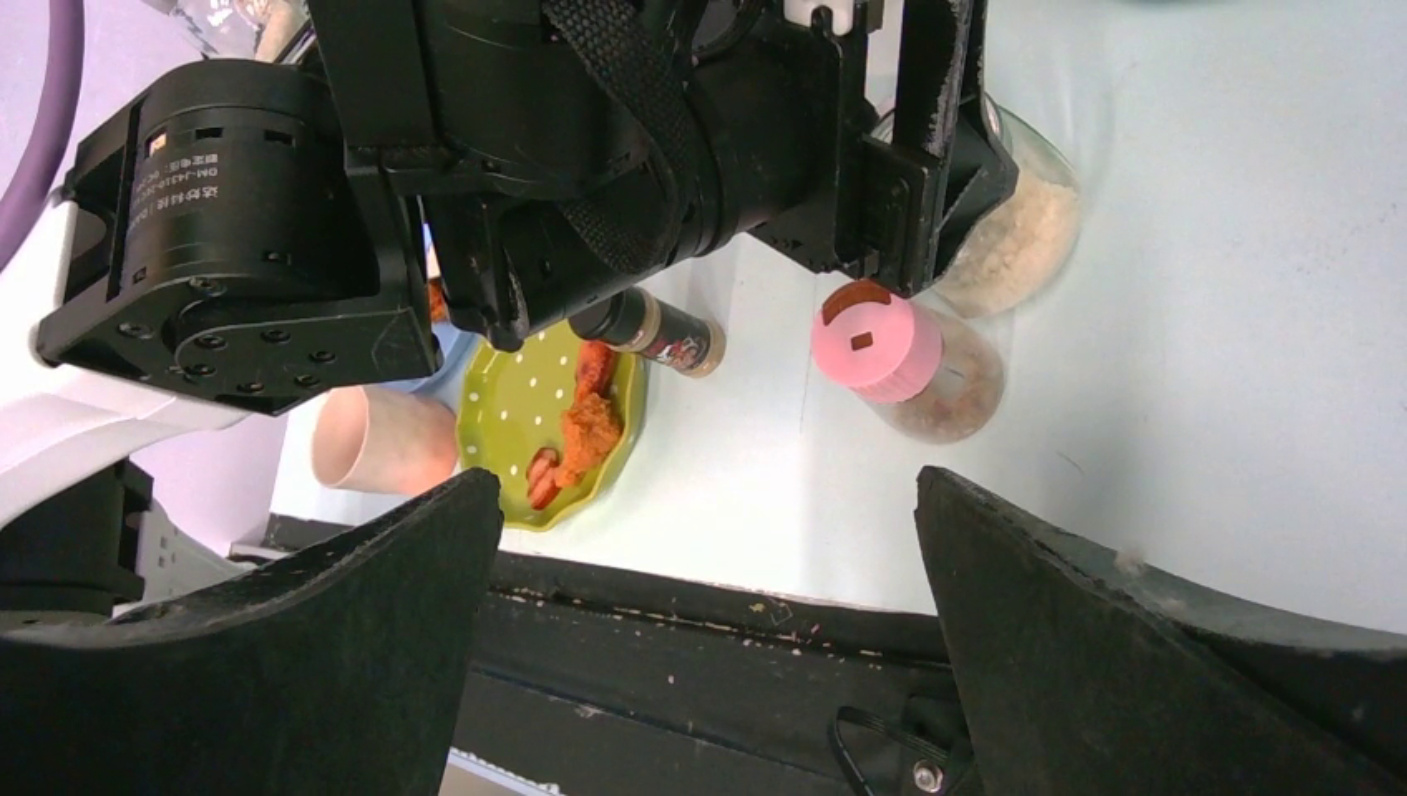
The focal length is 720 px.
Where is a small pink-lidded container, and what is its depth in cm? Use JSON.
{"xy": [896, 352], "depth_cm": 28.6}
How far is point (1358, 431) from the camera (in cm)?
27.9
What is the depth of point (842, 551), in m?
0.397
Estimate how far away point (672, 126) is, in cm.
16.1
